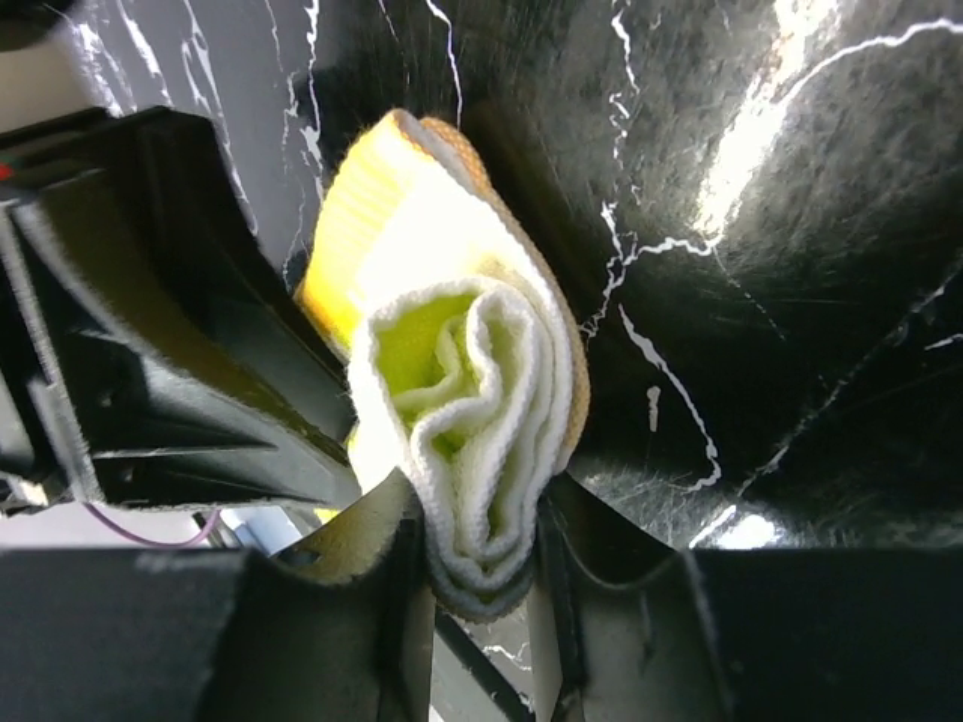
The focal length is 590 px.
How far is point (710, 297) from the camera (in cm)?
9.5
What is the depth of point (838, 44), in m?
0.067
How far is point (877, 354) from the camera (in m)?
0.080
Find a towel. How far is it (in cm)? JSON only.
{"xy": [443, 307], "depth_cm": 11.7}
